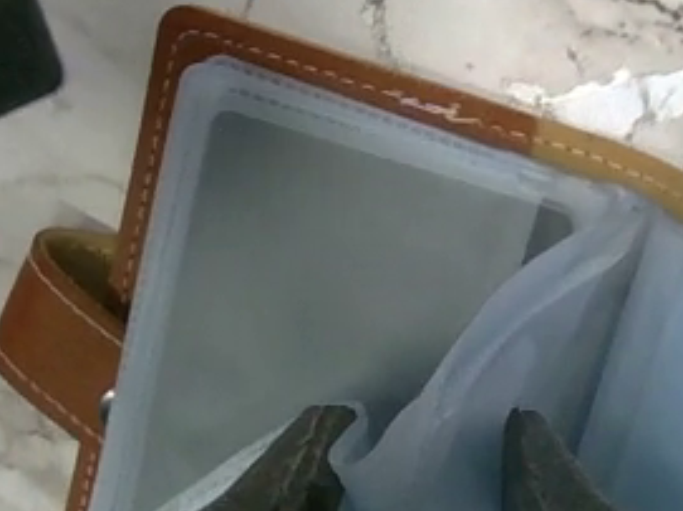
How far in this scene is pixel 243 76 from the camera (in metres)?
0.169

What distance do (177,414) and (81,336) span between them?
22 millimetres

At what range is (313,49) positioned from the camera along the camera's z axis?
16.6 centimetres

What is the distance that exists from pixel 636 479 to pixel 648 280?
0.096ft

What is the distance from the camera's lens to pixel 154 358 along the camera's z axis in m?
0.172

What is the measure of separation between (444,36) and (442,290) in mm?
37

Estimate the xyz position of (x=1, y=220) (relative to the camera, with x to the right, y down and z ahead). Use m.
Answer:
(-0.057, -0.006, 0.193)

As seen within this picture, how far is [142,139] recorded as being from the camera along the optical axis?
17.8 centimetres

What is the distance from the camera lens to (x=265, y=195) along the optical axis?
0.166 meters

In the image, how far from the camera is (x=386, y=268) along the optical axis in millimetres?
161

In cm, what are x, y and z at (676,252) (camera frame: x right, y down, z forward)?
(4.6, 0.0, 14.6)

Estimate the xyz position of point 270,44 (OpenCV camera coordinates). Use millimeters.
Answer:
(-10, -32, 168)

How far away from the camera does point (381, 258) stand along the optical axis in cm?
16.1

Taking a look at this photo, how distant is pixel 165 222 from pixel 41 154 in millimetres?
31

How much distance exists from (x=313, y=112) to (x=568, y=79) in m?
0.038

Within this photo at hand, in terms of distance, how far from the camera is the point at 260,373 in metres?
0.169

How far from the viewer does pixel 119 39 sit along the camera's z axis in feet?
0.585
